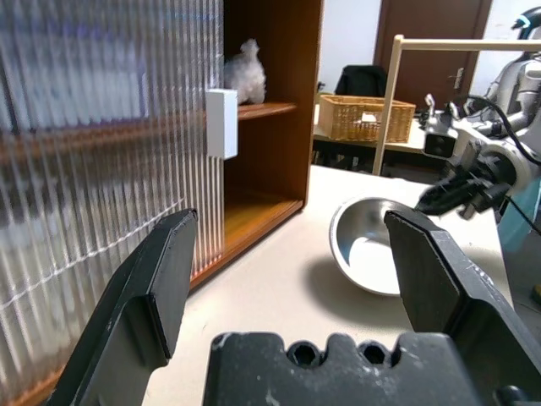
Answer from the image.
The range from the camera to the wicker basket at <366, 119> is 107.5 centimetres.
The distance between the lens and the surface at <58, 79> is 18.8 centimetres.
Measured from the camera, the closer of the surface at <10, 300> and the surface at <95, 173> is the surface at <10, 300>.
